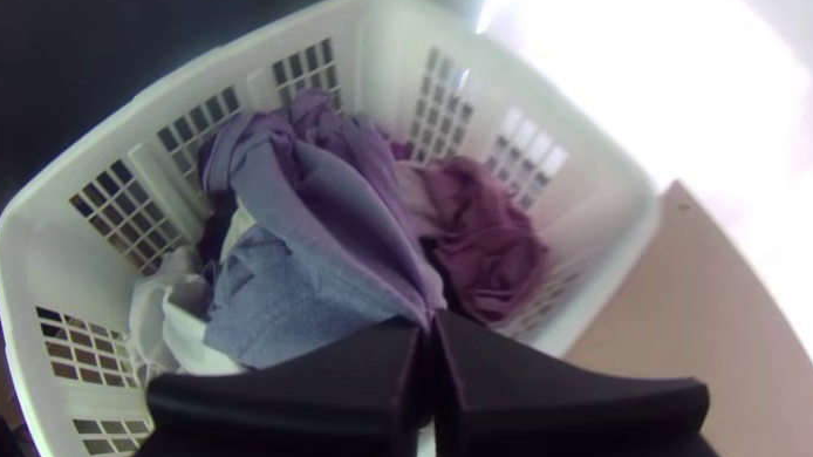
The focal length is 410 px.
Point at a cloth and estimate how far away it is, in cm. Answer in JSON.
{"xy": [490, 251], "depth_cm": 43.2}
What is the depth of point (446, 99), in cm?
46.8
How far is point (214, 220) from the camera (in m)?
0.470
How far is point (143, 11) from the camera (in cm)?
69.1
